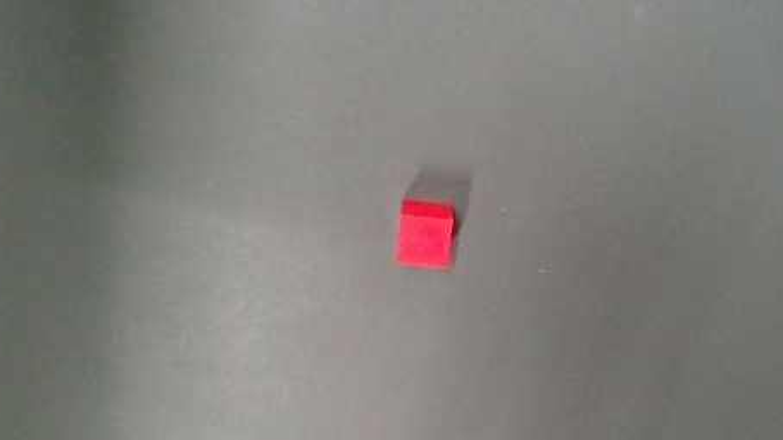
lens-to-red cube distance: 0.459 m.
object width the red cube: 0.036 m.
